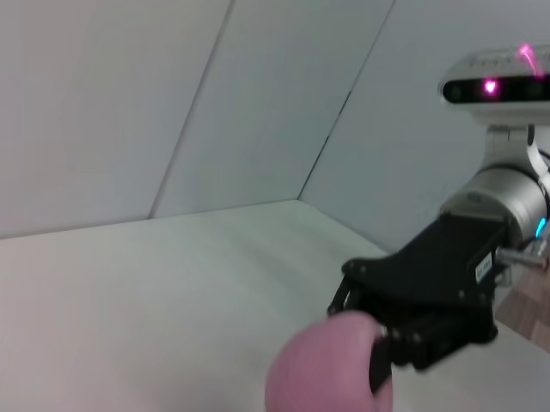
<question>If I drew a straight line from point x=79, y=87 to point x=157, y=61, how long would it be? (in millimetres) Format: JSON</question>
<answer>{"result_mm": 87}</answer>
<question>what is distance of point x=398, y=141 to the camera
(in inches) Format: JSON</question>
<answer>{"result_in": 34.6}</answer>
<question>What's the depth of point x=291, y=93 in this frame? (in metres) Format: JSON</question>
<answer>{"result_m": 0.745}</answer>
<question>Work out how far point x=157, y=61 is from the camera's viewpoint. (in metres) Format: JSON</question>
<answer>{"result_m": 0.503}</answer>
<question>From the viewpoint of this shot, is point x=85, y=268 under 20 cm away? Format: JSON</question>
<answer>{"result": false}</answer>
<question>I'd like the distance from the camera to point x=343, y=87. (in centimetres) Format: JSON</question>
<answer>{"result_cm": 87.9}</answer>
